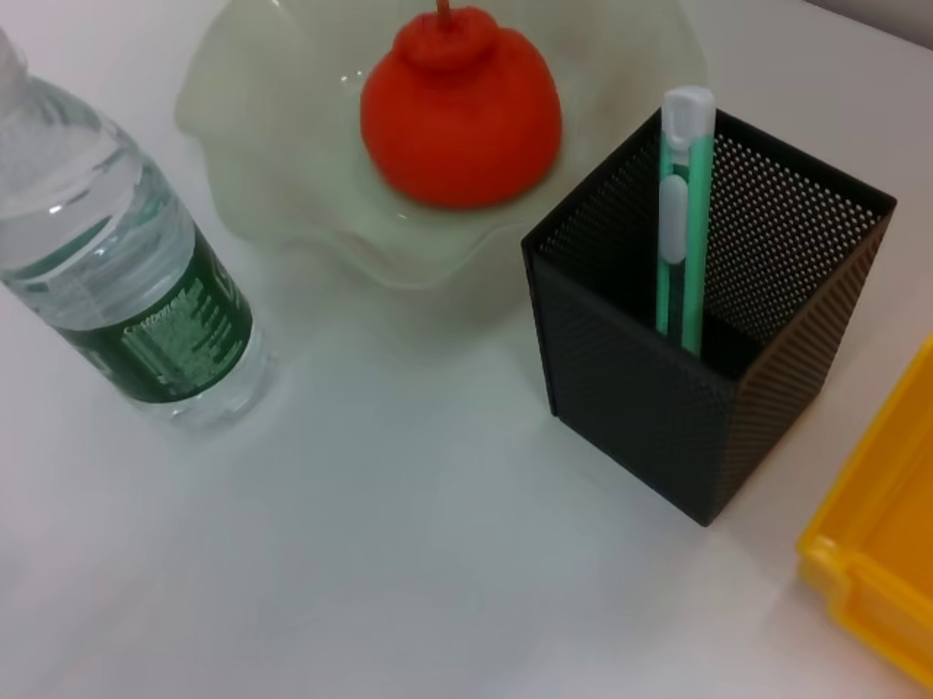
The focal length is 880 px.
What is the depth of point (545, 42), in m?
0.43
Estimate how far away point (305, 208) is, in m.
0.39
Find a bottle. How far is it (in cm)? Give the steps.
Pixel: (105, 254)
Endpoints: (38, 314), (164, 176)
Span in pixels = √((164 − 38)² + (314 − 176)²) = 187 px
Real span ≈ 5.9 cm
Distance from the camera = focal length × real span ÷ span in pixels = 880 × 5.9 ÷ 187 = 27.8 cm
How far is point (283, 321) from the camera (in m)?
0.38
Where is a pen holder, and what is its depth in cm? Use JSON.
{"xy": [691, 423], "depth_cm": 25.4}
